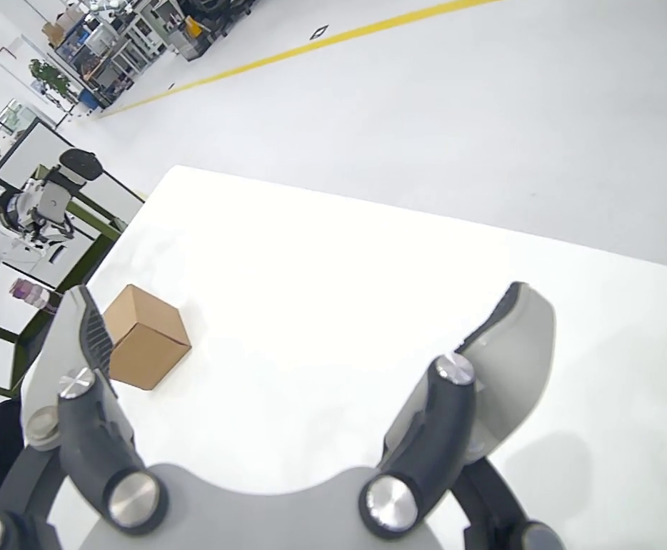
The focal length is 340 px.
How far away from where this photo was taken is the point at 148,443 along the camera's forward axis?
0.37 metres

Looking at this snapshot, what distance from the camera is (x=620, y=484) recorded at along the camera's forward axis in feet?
0.60

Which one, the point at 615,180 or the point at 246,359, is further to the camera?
the point at 615,180

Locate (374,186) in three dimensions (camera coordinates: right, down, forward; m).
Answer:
(0.141, -0.308, 1.172)

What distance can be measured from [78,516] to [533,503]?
487 millimetres

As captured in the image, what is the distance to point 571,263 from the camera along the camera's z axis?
9.70 inches

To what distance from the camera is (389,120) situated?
4.211 feet

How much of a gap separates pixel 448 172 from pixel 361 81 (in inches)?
27.59

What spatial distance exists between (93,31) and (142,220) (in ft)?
14.75

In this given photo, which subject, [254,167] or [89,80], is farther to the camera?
[89,80]

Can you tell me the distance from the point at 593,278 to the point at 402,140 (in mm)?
1091

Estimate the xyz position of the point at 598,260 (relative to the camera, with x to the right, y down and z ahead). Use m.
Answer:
(0.175, -0.010, 0.239)

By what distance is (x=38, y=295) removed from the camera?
943 millimetres

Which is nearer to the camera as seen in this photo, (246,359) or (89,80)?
(246,359)

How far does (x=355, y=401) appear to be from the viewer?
276mm

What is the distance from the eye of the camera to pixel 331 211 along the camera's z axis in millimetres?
398

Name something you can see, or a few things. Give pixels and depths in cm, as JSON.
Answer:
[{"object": "carton", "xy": [145, 334], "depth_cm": 36.4}]

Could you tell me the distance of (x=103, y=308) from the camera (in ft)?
1.89
